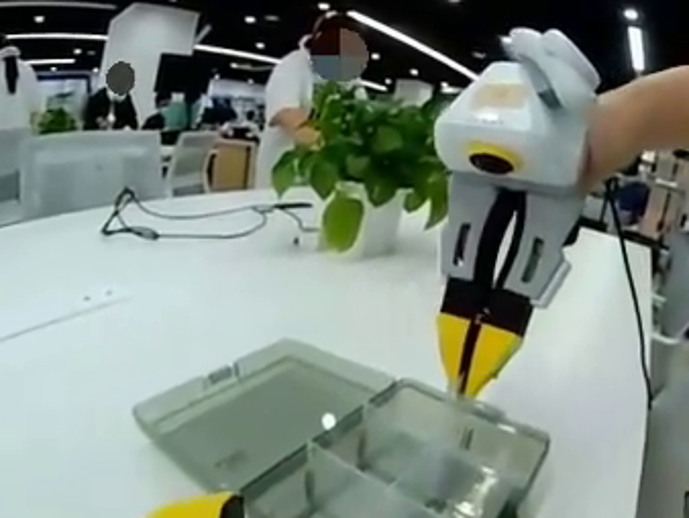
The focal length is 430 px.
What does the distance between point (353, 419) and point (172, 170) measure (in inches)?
109.96

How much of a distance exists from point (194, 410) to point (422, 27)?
5.511 meters

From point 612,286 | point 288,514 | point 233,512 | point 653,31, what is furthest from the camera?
point 653,31

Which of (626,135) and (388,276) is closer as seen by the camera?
(626,135)

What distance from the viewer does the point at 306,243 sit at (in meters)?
0.812

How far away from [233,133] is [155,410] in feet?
16.406

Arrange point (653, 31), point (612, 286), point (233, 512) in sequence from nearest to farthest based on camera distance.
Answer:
point (233, 512) → point (612, 286) → point (653, 31)

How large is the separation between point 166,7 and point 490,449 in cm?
597.6

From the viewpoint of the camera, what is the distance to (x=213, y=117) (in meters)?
4.930

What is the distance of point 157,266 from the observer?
62.1cm

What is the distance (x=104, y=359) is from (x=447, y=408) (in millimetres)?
319

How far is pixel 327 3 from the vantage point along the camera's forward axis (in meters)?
4.628

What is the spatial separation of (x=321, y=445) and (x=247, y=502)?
62 mm

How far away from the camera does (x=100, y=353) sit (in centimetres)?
37.0

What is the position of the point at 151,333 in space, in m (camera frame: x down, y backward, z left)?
(0.070, -0.423, 0.210)

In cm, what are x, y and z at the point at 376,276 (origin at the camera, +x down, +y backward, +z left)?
(2.7, -66.2, -4.9)

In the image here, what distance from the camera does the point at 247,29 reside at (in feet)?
16.870

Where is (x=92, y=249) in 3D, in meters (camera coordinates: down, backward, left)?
(-0.030, -0.670, 0.454)

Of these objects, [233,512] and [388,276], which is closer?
[233,512]

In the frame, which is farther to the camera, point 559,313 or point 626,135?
point 559,313

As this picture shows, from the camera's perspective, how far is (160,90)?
10.926 feet

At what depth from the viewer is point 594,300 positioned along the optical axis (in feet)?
2.198

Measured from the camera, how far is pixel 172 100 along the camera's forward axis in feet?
11.473
